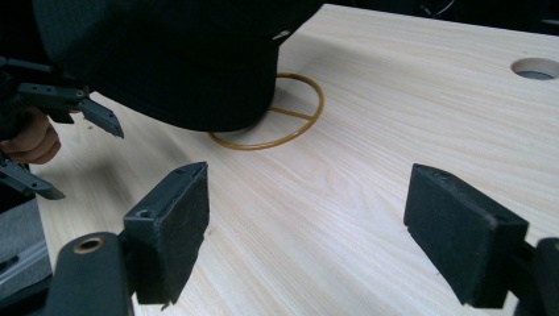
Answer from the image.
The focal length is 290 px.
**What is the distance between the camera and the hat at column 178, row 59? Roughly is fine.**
About 26cm

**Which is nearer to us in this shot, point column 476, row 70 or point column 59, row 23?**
Point column 59, row 23

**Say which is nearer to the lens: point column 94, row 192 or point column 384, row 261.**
Point column 384, row 261

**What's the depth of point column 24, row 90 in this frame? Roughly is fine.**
About 24cm

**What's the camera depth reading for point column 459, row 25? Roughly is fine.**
About 43cm

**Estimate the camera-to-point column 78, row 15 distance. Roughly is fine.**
About 23cm

